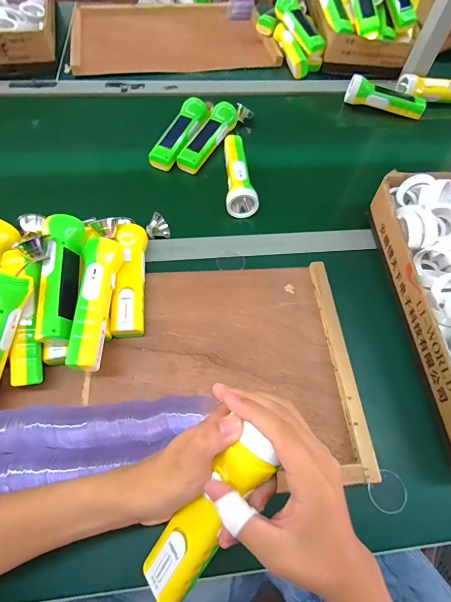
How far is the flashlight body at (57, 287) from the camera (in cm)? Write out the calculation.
Edges: (65, 214), (55, 345)
True size ≈ 16.5 cm
Size in pixels = √((65 - 55)² + (345 - 214)²) = 131 px
Focal length ≈ 330 px
Distance from the camera = focal length × true size / size in pixels = 330 × 16.5 / 131 = 41.6 cm
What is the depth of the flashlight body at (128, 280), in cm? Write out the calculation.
Edges: (130, 222), (126, 337)
True size ≈ 16.2 cm
Size in pixels = √((130 - 126)² + (337 - 222)²) = 115 px
Distance from the camera = focal length × true size / size in pixels = 330 × 16.2 / 115 = 46.5 cm
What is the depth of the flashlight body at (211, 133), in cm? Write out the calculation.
Edges: (233, 105), (184, 171)
True size ≈ 15.9 cm
Size in pixels = √((233 - 184)² + (171 - 105)²) = 82 px
Distance from the camera = focal length × true size / size in pixels = 330 × 15.9 / 82 = 64.0 cm
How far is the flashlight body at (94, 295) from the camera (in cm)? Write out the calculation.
Edges: (107, 238), (77, 368)
True size ≈ 16.5 cm
Size in pixels = √((107 - 77)² + (368 - 238)²) = 133 px
Distance from the camera = focal length × true size / size in pixels = 330 × 16.5 / 133 = 40.9 cm
